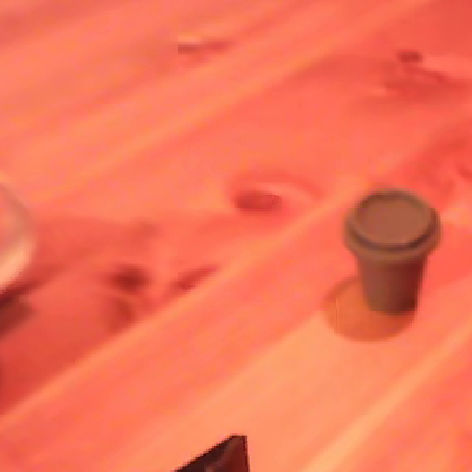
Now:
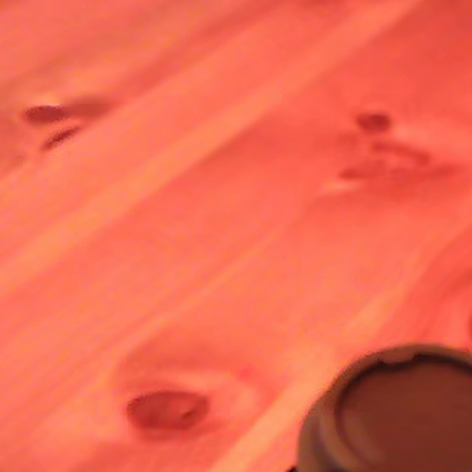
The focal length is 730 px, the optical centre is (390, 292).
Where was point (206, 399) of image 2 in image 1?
[280, 197]
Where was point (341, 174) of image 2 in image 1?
[382, 85]
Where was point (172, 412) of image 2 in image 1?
[260, 202]
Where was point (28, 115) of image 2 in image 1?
[177, 48]
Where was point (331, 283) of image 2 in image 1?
[367, 143]
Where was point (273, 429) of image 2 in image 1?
[320, 213]
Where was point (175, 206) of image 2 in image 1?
[269, 100]
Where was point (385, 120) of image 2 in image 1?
[418, 56]
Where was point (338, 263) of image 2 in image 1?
[373, 133]
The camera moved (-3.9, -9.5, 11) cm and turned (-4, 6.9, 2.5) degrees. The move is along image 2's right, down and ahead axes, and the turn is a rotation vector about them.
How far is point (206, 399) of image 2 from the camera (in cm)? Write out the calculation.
Match in image 1: (280, 197)
Lens distortion: small
With the camera's turn undone = (280, 197) rotated by (4, -6.9, -2.5) degrees = (181, 148)
Disparity in y = 148 - 399 = -251 px
Pixels from centre = 148 - 292 = -144 px
Depth = (focal length · move down - pixels from centre · move ahead) / disparity = (730 · (-9.5) - (-144) · 11) / (-251) = (-6935 - (-1584)) / (-251) = -5351 / (-251) = 21.3 cm
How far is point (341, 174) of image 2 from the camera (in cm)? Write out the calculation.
Match in image 1: (382, 85)
Lens distortion: small
With the camera's turn undone = (382, 85) rotated by (4, -6.9, -2.5) degrees = (282, 29)
Disparity in y = 29 - 174 = -145 px
Pixels from centre = 29 - 292 = -263 px
Depth = (focal length · move down - pixels from centre · move ahead) / disparity = (730 · (-9.5) - (-263) · 11) / (-145) = (-6935 - (-2893)) / (-145) = -4042 / (-145) = 27.9 cm
